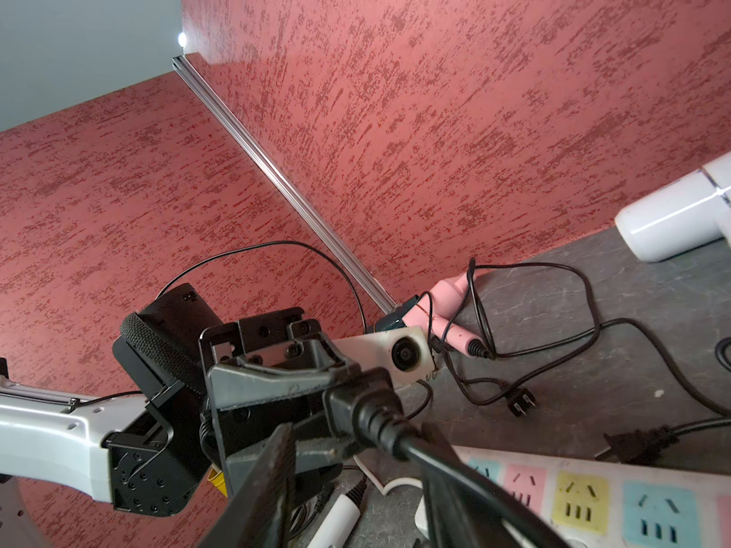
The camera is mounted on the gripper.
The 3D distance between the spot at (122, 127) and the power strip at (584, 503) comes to 1081 millimetres.
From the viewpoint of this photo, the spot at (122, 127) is 774 millimetres away.
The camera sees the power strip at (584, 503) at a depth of 213 millimetres.
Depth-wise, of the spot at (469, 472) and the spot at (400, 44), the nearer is the spot at (469, 472).
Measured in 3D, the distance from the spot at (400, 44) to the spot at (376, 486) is 626 millimetres.
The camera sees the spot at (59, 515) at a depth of 566 millimetres.
